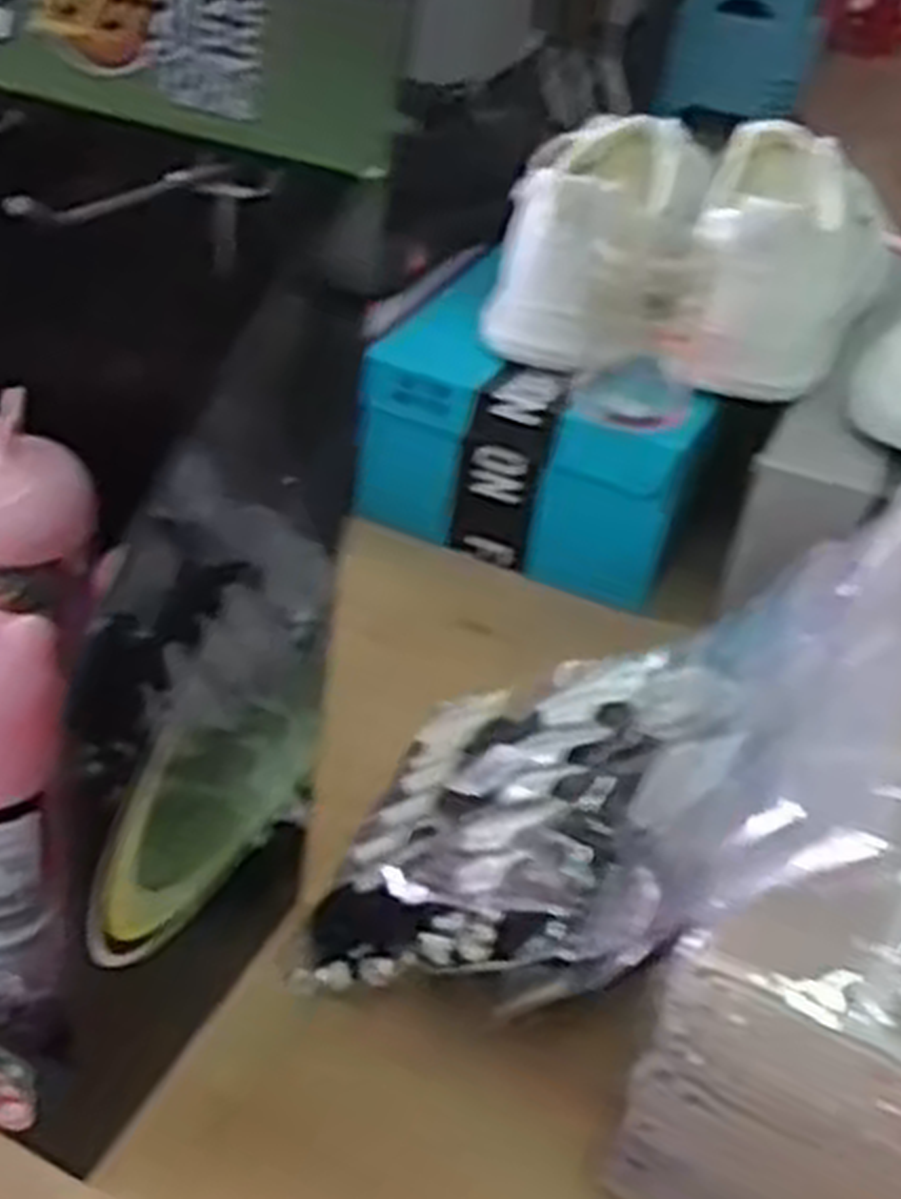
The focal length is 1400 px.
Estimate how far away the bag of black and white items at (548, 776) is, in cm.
55.0
